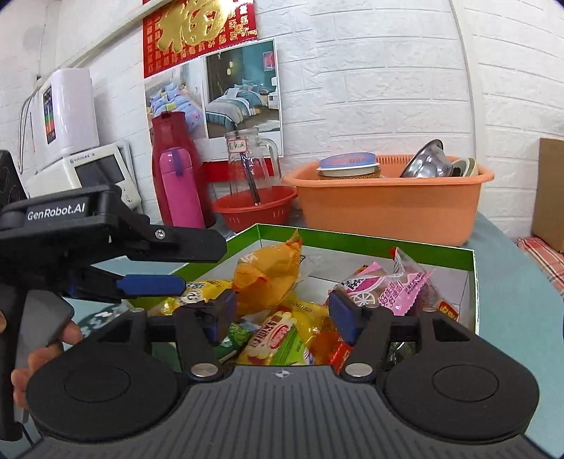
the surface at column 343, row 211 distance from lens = 13.4 inches.
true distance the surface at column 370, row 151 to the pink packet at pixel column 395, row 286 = 16.6 inches.
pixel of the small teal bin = Not in the image.
